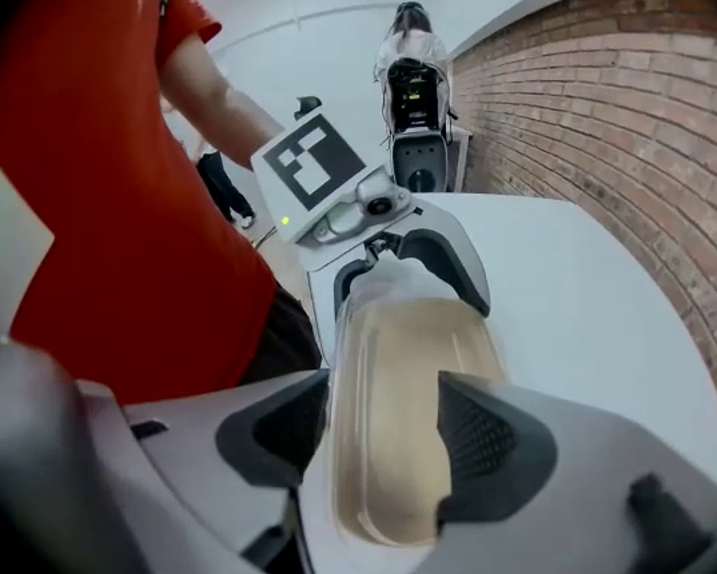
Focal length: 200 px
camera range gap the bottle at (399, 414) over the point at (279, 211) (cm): 2.4
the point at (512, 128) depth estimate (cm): 73.5
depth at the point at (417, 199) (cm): 15.4
